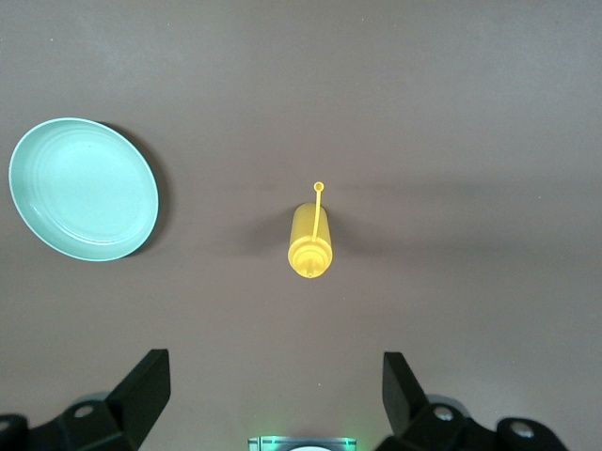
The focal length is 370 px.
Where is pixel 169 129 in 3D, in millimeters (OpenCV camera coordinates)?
(-178, -131, 483)

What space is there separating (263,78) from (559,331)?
0.592m

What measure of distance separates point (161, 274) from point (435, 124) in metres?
0.449

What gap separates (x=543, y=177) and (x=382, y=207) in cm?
22.4

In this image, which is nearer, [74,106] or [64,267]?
[74,106]

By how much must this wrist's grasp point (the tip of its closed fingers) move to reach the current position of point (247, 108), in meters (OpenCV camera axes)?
(-0.061, -0.214, 0.310)

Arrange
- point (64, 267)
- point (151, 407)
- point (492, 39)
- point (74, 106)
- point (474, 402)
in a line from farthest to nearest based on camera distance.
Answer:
point (474, 402), point (64, 267), point (74, 106), point (492, 39), point (151, 407)

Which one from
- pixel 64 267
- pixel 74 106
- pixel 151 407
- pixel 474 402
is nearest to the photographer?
pixel 151 407

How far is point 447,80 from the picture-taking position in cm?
46.0

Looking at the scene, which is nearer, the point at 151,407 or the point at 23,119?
the point at 151,407

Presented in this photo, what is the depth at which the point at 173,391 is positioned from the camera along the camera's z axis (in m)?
0.624

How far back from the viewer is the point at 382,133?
1.580 ft

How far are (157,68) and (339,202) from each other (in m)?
0.294

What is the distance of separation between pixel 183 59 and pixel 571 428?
34.12 inches

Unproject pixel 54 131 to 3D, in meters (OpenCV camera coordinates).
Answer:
(-0.327, -0.126, 0.473)

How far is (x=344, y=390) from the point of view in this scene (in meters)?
0.619

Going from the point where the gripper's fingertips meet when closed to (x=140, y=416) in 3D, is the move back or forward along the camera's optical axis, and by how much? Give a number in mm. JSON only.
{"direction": "back", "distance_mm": 40}

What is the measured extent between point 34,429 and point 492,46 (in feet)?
1.781

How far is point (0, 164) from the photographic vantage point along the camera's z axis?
0.501 metres

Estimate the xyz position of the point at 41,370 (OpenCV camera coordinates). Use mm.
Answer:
(-445, 245, 613)

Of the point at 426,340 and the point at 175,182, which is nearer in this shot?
the point at 175,182

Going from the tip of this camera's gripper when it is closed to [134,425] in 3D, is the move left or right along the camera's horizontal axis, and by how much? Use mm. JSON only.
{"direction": "left", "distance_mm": 45}

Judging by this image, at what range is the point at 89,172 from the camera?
0.497 meters

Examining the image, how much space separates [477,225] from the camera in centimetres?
51.9

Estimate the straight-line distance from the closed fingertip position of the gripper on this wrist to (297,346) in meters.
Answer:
0.448

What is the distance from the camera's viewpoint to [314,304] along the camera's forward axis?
56.6 centimetres

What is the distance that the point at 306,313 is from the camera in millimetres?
571
